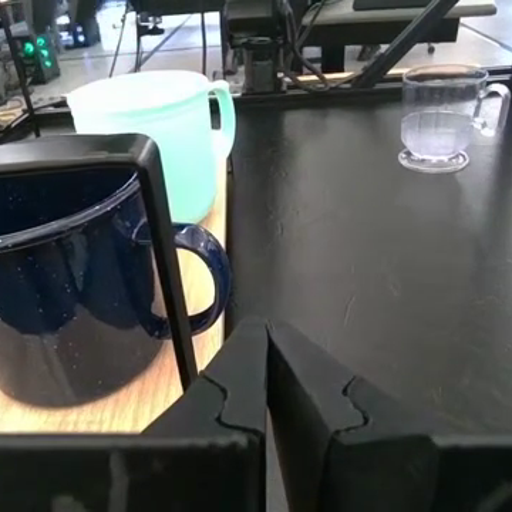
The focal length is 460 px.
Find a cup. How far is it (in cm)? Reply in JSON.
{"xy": [444, 90], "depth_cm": 43.3}
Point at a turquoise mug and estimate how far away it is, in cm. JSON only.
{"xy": [151, 104], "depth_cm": 26.6}
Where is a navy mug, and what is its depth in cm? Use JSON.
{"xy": [30, 242], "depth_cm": 15.9}
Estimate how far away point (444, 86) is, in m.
0.432
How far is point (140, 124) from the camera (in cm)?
26.5
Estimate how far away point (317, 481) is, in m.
0.065
